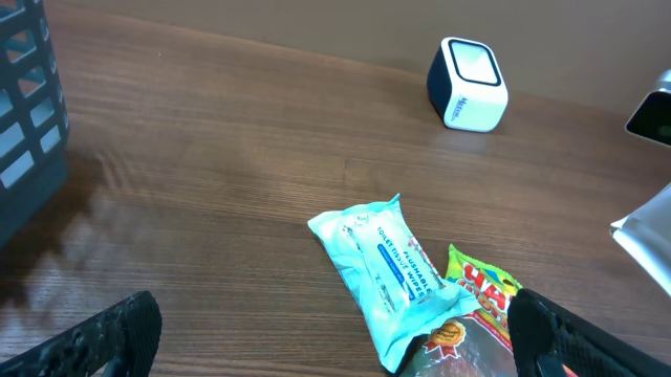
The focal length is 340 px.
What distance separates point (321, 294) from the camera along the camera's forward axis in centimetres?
25.7

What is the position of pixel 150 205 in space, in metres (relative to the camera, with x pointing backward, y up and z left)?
(-0.282, -0.014, 0.156)

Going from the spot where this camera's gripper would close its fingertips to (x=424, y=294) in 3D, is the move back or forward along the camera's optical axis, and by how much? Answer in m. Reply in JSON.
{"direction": "forward", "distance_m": 0.125}

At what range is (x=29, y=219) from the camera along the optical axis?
0.249 meters

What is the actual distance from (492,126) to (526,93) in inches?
9.13

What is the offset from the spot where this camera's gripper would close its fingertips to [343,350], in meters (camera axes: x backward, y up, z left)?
(-0.134, -0.075, -0.005)

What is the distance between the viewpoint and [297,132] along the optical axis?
0.402 meters

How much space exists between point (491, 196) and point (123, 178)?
0.378 meters

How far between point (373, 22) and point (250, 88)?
0.797 ft

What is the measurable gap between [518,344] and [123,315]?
0.098 meters

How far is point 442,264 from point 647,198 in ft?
1.227

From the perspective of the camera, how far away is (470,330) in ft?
0.734

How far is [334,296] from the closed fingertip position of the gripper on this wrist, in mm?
170

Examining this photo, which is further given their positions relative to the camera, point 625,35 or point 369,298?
point 625,35

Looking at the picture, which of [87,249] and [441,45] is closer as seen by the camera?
[87,249]

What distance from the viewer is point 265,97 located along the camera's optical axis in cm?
44.4

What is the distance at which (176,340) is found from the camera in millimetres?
212

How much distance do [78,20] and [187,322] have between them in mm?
510

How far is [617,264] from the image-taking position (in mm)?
352

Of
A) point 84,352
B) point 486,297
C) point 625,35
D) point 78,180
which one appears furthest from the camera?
point 625,35

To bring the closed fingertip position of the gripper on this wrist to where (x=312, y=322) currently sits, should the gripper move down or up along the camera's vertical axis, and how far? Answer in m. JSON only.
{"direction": "down", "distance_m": 0.060}

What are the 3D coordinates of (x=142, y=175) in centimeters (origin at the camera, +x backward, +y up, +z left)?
(-30.4, 1.2, 17.5)

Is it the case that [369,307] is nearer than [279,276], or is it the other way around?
[369,307]

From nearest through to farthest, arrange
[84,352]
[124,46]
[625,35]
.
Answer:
[84,352] < [124,46] < [625,35]

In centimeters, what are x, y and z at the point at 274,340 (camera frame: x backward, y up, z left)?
(-22.5, -10.1, 4.2)

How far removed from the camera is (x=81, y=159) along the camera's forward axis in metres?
0.302

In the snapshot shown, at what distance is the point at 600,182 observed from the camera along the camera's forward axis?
468mm
